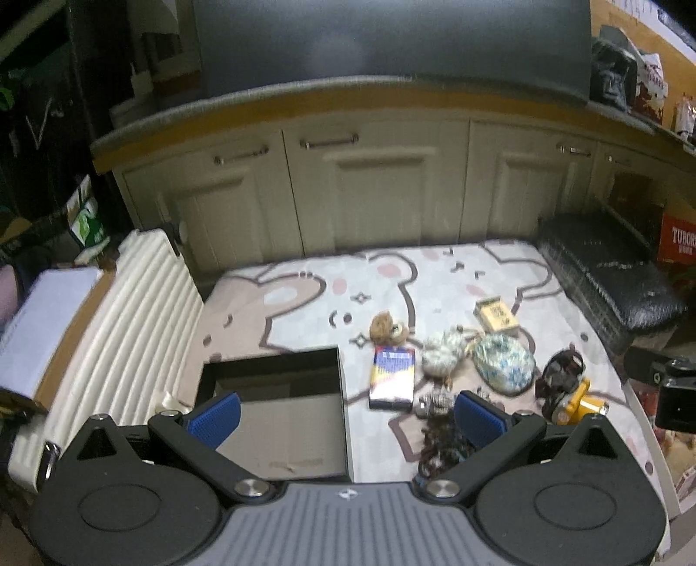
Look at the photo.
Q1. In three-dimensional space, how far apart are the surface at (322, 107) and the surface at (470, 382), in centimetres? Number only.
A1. 48.5

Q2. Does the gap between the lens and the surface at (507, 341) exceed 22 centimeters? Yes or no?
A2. Yes

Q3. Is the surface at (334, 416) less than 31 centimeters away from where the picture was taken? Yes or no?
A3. No

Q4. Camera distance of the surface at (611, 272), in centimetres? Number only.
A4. 48.7

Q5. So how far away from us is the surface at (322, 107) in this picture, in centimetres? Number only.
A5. 45.3

